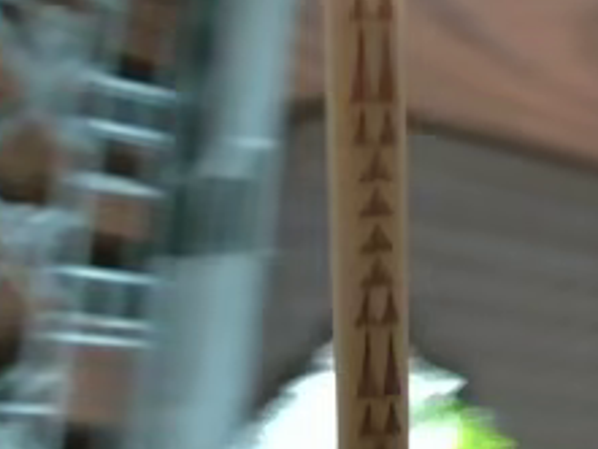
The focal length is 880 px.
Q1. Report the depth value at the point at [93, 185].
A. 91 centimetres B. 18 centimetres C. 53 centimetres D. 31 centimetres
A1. D. 31 centimetres

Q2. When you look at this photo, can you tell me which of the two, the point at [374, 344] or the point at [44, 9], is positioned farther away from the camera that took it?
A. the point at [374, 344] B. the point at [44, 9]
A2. B. the point at [44, 9]

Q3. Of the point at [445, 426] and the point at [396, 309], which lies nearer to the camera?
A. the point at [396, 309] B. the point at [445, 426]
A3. A. the point at [396, 309]

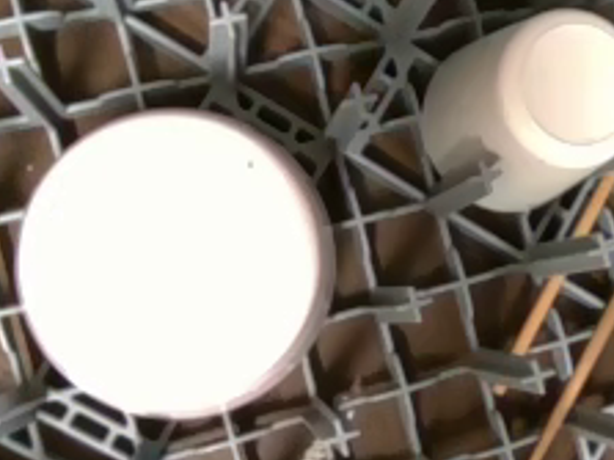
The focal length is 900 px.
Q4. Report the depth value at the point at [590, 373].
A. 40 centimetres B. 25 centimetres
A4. A. 40 centimetres

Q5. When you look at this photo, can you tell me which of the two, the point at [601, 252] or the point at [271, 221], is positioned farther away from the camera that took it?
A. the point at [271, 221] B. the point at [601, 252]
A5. B. the point at [601, 252]

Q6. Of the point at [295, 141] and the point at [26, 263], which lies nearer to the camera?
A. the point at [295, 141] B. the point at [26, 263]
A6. B. the point at [26, 263]

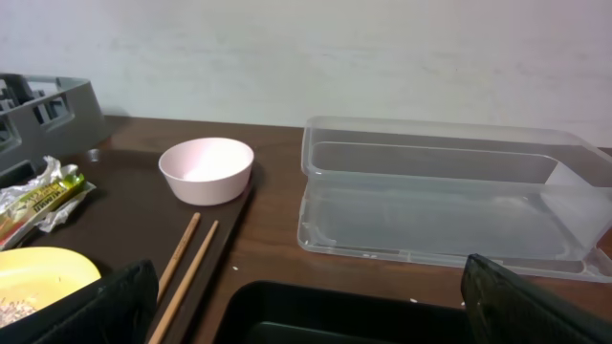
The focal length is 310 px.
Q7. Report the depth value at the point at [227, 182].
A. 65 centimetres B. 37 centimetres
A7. B. 37 centimetres

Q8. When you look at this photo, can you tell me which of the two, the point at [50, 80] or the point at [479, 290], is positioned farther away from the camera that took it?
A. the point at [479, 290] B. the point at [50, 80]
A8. B. the point at [50, 80]

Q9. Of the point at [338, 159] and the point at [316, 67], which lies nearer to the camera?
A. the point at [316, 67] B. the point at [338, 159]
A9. B. the point at [338, 159]

